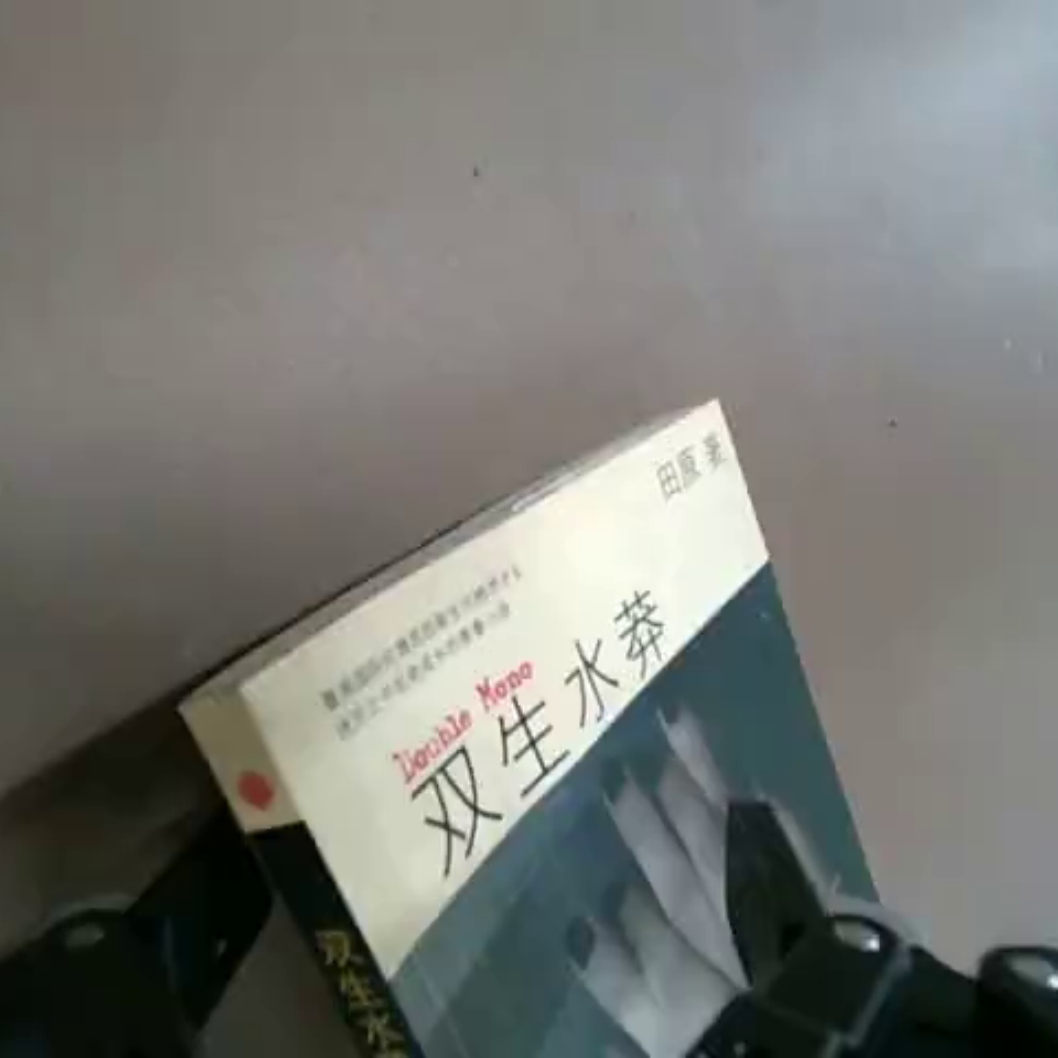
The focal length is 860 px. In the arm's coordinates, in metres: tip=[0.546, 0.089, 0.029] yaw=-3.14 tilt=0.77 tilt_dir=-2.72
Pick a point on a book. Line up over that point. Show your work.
Book: pixel (567, 730)
Spot straight below the gripper: (503, 818)
Offset right in the image ≈ 0.016 m
Offset up in the image ≈ 0.015 m
Image right, in the arm's axes = (cos(yaw), sin(yaw)) = (cos(-3.14), sin(-3.14)) = (-1.000, -0.002)
Image up, in the arm's axes = (-sin(yaw), cos(yaw)) = (0.002, -1.000)
Move = offset right × image right + offset up × image up = 0.016 × (-1.000, -0.002) + 0.015 × (0.002, -1.000) = (-0.016, -0.015) m
Goal = tip + move = (0.546, 0.089) + (-0.016, -0.015) = (0.530, 0.074) m
Length of the move = √((-0.016)² + (-0.015)²) = 0.022 m
Already lined up (within 0.02 m)? 0.022 ≥ 0.02, so no
